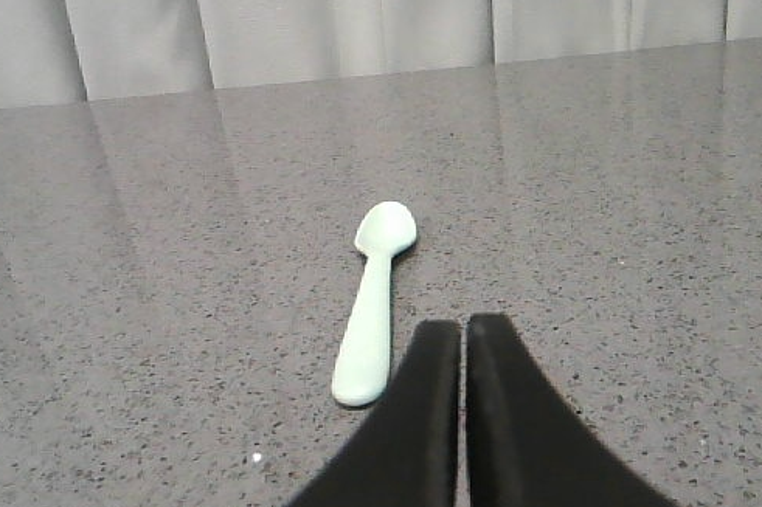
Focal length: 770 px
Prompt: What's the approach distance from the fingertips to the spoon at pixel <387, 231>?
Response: Roughly 0.266 m

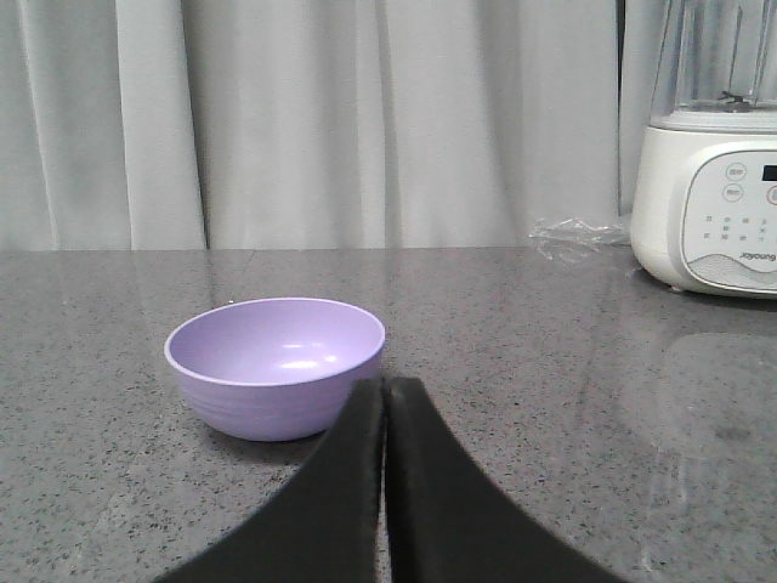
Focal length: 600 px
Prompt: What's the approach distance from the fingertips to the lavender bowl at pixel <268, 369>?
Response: Roughly 0.265 m

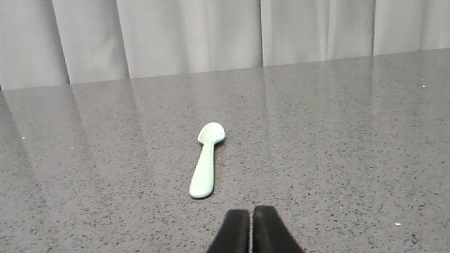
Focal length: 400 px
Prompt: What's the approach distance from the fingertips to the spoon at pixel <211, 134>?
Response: Roughly 0.340 m

